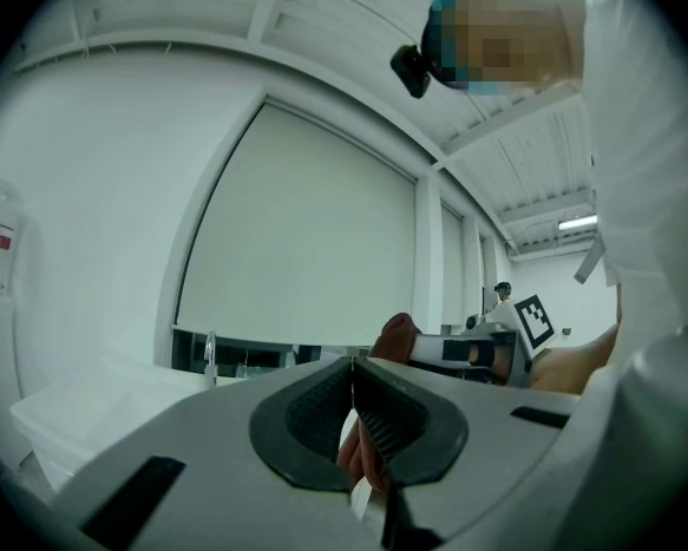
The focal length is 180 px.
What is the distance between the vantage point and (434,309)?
1.30 m

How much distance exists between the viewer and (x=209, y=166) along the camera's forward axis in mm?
650

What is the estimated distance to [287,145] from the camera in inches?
39.51

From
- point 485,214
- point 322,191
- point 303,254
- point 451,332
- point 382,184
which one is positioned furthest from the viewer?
point 485,214

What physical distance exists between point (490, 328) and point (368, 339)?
1056 mm

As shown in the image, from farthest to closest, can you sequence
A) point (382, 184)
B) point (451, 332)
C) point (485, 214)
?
1. point (485, 214)
2. point (451, 332)
3. point (382, 184)

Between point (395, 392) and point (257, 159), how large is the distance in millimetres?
1249

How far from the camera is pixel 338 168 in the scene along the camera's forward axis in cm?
118.5

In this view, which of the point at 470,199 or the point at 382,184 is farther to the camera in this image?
the point at 470,199

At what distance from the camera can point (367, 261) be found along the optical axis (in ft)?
3.99

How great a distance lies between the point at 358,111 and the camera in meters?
1.12

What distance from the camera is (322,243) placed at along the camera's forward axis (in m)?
1.06

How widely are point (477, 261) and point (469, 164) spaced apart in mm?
1164

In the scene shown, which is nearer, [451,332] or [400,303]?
[400,303]

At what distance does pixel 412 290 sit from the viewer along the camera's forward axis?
141.4 cm

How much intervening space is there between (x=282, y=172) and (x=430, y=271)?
1.27 metres

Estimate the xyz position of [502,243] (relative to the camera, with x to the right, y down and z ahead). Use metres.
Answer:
(2.996, -0.601, 2.685)

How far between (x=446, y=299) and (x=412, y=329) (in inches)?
74.25

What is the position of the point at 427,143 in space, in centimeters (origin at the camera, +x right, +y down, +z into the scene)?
(75.9, -120.5, 130.6)

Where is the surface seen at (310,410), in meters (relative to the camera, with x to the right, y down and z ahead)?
(-0.015, 0.060, 0.068)

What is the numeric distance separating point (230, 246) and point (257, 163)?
1.751ft

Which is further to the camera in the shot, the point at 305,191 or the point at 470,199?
the point at 470,199

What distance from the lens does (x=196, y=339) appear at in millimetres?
959
